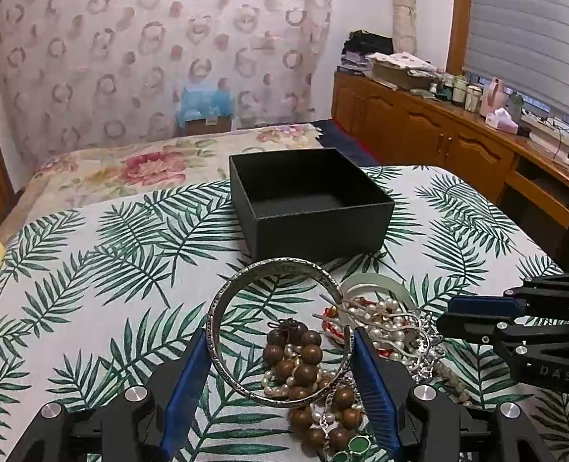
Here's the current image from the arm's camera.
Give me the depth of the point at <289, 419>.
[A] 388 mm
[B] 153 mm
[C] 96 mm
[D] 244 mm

B

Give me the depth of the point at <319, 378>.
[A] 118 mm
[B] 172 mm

B

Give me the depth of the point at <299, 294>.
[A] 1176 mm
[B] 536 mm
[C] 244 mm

C

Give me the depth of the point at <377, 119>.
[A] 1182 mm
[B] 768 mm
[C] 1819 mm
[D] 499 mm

C

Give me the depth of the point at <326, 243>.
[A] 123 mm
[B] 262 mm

B

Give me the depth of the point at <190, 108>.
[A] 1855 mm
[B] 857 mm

A

